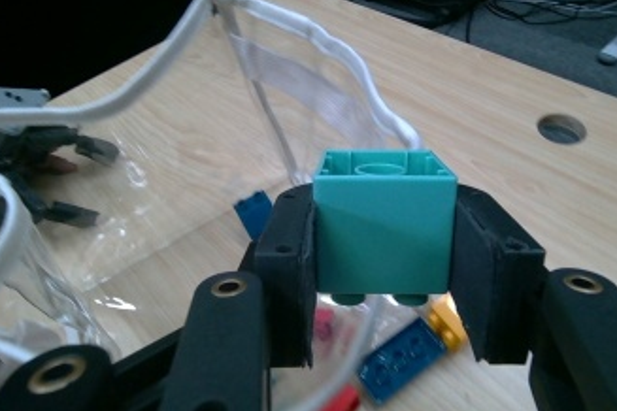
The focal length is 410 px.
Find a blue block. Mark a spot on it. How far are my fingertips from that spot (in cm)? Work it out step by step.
Where the fingertips would meet: pixel (377, 210), depth ≈ 11.2 cm
Blue block: pixel (414, 349), depth ≈ 29.5 cm
Forward = object depth - fingertip depth = 29.5 - 11.2 = 18.3 cm
Right of the fingertips ≈ 4.1 cm
Down from the fingertips ≈ 11.1 cm
Total distance = √(forward² + right² + down²) = √(18.3² + 4.1² + 11.1²) = 21.8 cm
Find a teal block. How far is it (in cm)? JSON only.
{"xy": [382, 191], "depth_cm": 8.8}
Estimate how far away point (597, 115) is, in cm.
44.5
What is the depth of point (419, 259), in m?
0.091
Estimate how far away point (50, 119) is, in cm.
20.2
